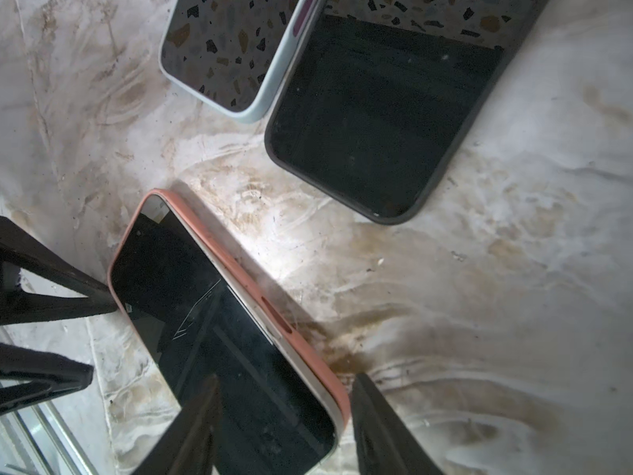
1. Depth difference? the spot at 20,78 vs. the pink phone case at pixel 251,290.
6.9 centimetres
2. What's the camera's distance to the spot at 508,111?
10.1 centimetres
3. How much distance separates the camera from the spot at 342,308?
12.0 centimetres
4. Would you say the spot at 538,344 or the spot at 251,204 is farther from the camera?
The spot at 251,204
